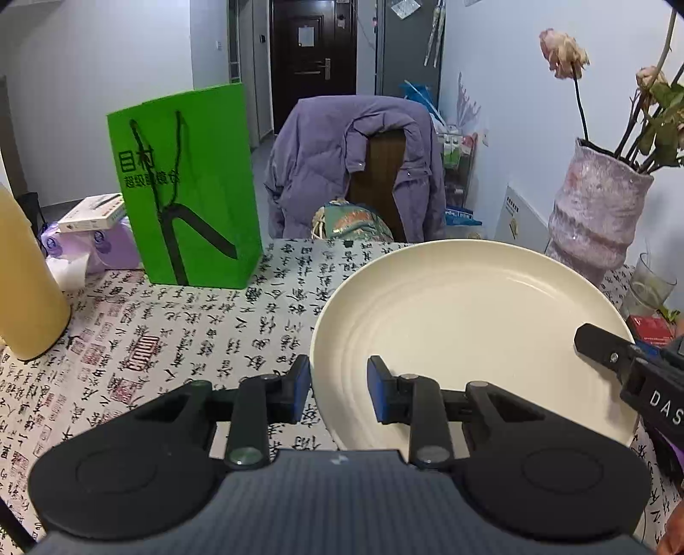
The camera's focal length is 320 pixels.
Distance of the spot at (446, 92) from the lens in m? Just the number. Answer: 2.13
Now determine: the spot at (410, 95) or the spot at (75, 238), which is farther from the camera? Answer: spot at (410, 95)
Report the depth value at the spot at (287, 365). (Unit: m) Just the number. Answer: 0.34
